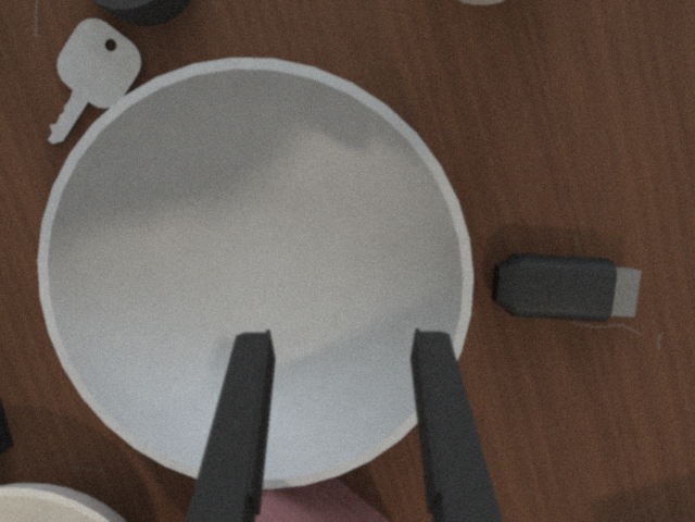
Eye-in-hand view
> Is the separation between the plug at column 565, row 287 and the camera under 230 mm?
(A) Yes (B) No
A
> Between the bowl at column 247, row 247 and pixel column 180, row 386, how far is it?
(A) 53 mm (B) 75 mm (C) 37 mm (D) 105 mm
A
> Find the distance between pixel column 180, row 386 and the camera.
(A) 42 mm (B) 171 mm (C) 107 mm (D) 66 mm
B
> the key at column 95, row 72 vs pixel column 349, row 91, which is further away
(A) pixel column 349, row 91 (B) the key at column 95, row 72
B
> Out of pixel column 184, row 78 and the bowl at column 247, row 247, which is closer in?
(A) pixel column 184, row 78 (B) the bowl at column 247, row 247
A
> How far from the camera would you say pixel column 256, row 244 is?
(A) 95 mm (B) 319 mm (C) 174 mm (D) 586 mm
C
